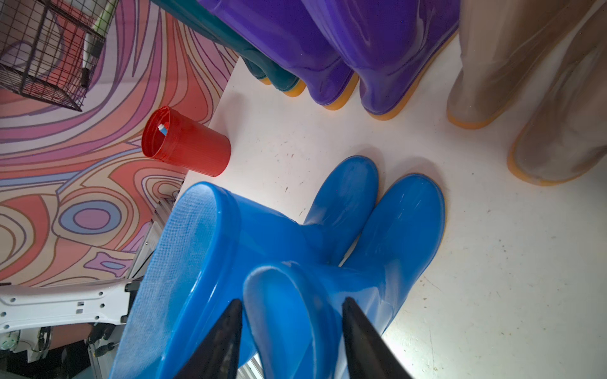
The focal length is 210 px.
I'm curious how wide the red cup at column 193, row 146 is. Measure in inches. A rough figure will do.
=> About 4 inches, judging by the image.
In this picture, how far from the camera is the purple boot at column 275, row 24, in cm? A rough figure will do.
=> It's 23 centimeters away.
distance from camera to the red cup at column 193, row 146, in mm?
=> Roughly 448 millimeters.
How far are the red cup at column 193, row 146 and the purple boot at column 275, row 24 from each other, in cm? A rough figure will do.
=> I'd say 30 centimeters.
